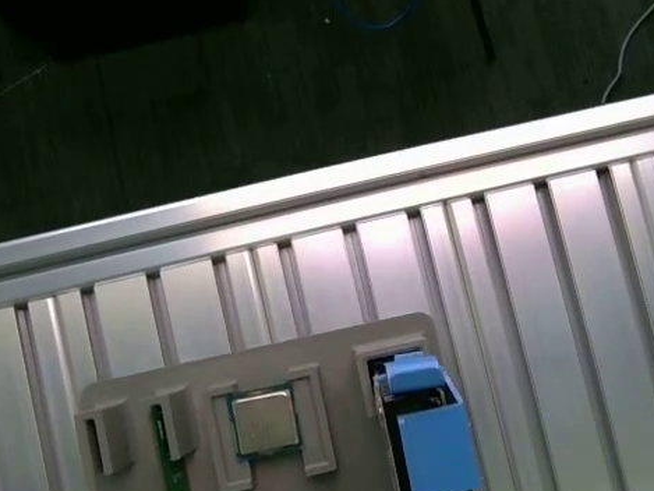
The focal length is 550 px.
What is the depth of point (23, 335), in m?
0.32
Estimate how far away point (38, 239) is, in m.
0.32
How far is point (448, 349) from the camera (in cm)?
32.6
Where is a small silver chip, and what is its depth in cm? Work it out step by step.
Location: (265, 427)
Endpoints: (233, 428), (294, 416)
Size in pixels = sqrt((294 - 233)^2 + (428 - 416)^2) = 62 px
True size: about 3.4 cm
Distance from the camera = focal length * true size / size in pixels = 550 * 3.4 / 62 = 30.2 cm
